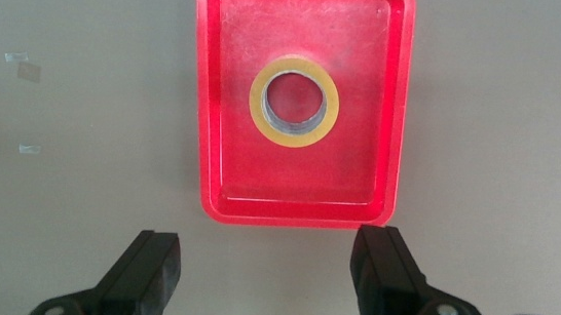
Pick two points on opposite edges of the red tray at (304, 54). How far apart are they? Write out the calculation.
Physical span: about 26.4 cm
Edge pixels: (198, 96), (405, 103)
Span in the image = sqrt((405 - 198)^2 + (103 - 96)^2) = 207 px
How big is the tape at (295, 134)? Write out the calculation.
Physical span: about 11.4 cm
Edge pixels: (294, 55), (294, 147)
Span in the image = 147 - 55 = 92 px
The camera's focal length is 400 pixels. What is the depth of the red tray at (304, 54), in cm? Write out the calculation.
Distance from the camera = focal length * physical span / span in the image = 400 * 26.4 / 207 = 51.0 cm
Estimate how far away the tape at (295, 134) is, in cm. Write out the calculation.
Distance from the camera = focal length * physical span / span in the image = 400 * 11.4 / 92 = 49.6 cm
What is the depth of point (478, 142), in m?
0.544
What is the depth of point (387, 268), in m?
0.139
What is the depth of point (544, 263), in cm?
58.6
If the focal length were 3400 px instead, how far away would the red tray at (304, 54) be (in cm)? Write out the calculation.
Distance from the camera = focal length * physical span / span in the image = 3400 * 26.4 / 207 = 433.6 cm
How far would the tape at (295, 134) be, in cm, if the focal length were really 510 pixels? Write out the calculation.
Distance from the camera = focal length * physical span / span in the image = 510 * 11.4 / 92 = 63.2 cm
